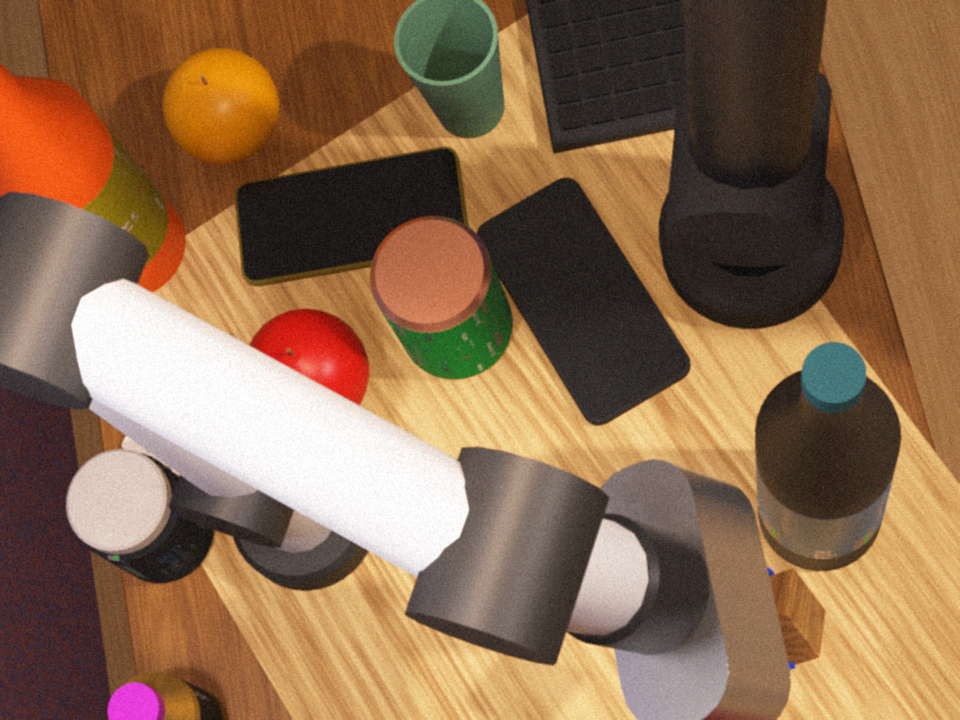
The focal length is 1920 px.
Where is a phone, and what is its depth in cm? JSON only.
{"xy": [583, 302], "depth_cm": 123.7}
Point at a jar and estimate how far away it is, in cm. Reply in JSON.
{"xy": [135, 517], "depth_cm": 114.0}
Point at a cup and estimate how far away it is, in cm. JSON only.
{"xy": [453, 54], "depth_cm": 127.1}
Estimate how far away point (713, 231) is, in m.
1.09
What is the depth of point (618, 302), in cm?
123.4
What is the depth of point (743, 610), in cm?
89.4
